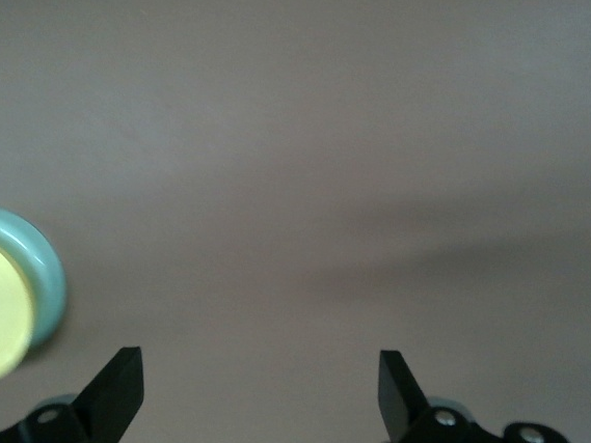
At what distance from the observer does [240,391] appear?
0.486 meters

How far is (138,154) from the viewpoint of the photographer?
17.65 inches

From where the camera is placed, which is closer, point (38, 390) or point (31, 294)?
point (31, 294)

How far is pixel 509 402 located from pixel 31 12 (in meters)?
0.695

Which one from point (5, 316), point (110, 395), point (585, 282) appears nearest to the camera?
point (110, 395)

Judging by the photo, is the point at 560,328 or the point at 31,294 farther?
the point at 560,328

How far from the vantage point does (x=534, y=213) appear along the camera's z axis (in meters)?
0.441

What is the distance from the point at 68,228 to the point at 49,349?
15.4cm

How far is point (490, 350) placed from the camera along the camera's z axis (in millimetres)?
465

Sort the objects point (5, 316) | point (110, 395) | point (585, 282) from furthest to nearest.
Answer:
point (585, 282), point (5, 316), point (110, 395)

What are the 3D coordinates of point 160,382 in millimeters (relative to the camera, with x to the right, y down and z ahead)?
(-164, 196, 489)

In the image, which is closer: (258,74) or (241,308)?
(258,74)

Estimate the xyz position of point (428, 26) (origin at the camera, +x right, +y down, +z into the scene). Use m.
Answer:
(0.140, -0.205, 0.417)

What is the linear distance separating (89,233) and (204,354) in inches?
7.68

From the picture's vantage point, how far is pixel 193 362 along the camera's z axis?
0.483 m

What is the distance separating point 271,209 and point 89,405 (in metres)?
0.345

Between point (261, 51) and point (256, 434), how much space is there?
449mm

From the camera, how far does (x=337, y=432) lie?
0.489m

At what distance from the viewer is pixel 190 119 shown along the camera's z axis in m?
0.440

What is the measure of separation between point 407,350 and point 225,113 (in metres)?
0.340

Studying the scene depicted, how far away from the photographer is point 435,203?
0.443m

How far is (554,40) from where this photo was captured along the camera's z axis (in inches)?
16.31

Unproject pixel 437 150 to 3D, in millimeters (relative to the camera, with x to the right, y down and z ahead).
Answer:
(154, -77, 434)
